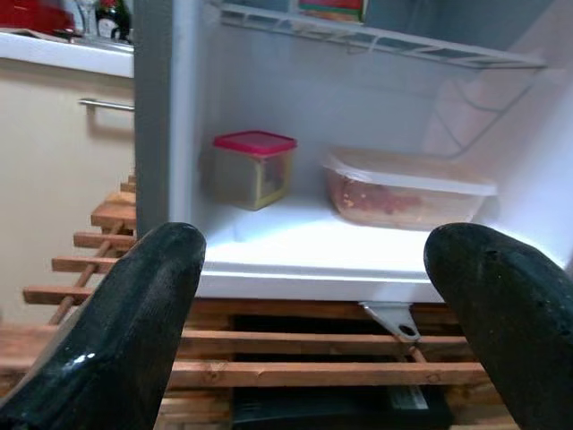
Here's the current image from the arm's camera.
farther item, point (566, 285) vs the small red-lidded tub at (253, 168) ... the small red-lidded tub at (253, 168)
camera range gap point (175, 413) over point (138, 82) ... 16.0 centimetres
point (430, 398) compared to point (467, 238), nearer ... point (467, 238)
